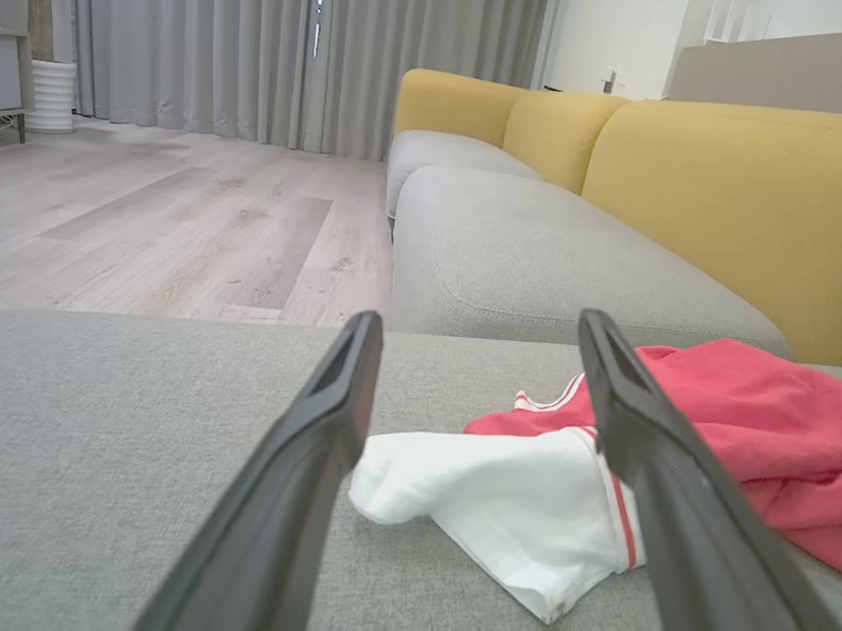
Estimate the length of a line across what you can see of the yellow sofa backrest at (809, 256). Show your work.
Actual span ≈ 40.5 cm
Edge pixels: (792, 347), (838, 115)
Span in pixels = √((838 − 792)² + (347 − 115)²) = 237 px
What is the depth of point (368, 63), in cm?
331.7
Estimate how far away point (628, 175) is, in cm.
141.1
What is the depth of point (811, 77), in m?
1.206
